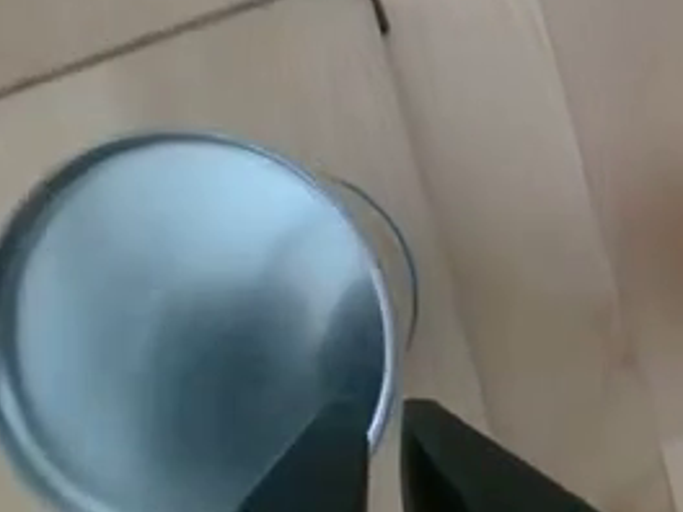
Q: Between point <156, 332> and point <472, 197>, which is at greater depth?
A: point <472, 197>
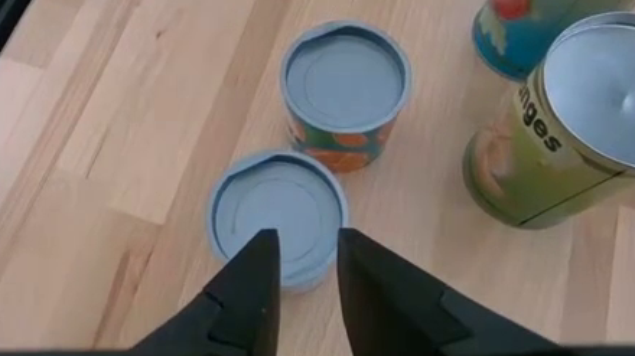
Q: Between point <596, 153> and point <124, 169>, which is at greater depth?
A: point <124, 169>
